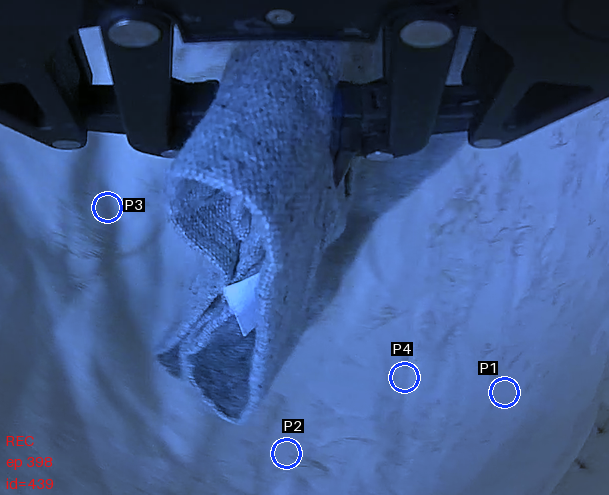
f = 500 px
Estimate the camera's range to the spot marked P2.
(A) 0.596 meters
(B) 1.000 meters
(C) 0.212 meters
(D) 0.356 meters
(D)
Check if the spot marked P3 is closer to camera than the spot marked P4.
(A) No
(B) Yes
(B)
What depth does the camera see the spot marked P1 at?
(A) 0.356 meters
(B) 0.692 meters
(B)
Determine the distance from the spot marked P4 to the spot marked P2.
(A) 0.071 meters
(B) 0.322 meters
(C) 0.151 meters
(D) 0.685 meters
(C)
